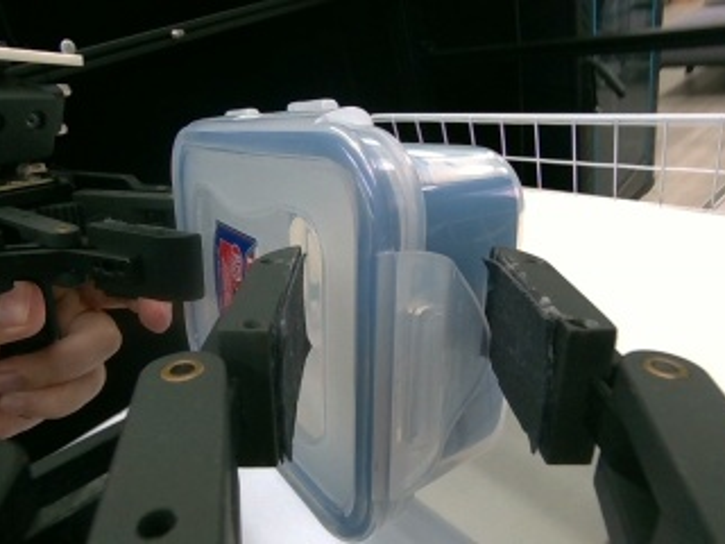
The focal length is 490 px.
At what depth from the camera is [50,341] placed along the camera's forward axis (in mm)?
211

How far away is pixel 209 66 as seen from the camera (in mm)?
1139

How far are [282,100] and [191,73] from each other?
23.9 cm

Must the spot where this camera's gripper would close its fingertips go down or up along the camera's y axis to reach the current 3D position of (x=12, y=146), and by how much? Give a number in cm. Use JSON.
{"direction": "up", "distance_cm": 5.7}

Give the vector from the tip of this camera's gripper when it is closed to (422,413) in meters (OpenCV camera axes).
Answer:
(0.002, 0.022, -0.015)

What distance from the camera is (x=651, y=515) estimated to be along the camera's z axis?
2.49 inches

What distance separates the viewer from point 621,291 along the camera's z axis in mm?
243

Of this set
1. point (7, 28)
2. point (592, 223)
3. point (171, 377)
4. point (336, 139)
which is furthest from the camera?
point (7, 28)

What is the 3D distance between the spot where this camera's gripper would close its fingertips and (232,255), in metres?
0.070

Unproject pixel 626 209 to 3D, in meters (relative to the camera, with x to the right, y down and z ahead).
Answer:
(0.154, -0.036, 0.285)

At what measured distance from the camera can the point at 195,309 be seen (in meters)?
0.187

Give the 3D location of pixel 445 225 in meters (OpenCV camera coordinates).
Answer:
(0.016, -0.009, 0.095)

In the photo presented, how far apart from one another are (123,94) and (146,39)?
12.2 cm

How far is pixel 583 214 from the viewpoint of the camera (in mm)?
298

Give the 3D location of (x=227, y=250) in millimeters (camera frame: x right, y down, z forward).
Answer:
(-44, -7, 161)

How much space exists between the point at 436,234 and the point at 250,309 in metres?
0.038

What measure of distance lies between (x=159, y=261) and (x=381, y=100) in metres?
1.411

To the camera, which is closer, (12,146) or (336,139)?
(336,139)

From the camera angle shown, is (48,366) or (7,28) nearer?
(48,366)

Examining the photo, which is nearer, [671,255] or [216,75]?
[671,255]

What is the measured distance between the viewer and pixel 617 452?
68 millimetres

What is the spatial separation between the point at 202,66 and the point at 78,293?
1052 millimetres

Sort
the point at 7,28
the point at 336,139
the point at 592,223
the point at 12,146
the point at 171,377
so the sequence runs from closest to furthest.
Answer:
the point at 171,377 < the point at 336,139 < the point at 12,146 < the point at 592,223 < the point at 7,28

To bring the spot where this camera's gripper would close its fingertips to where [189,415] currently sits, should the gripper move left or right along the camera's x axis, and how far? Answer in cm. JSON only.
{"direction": "left", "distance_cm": 3.0}

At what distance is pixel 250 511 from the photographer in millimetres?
412

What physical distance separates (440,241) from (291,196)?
0.113 ft

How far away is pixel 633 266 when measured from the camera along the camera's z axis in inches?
9.89
